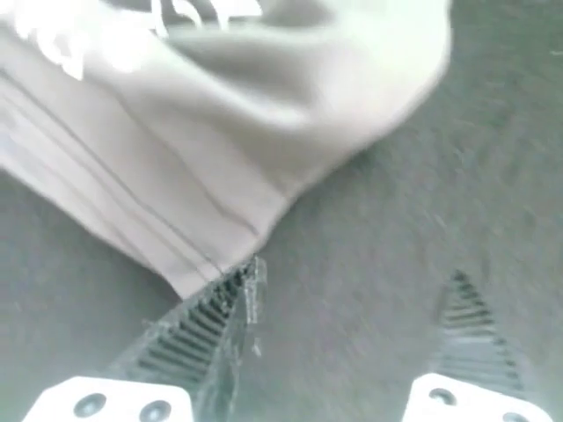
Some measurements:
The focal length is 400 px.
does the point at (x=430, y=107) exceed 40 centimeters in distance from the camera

nope

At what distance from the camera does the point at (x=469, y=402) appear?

7.2 centimeters

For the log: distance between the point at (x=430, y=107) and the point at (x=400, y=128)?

1.7 centimeters

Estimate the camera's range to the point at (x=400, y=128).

19.3 centimeters

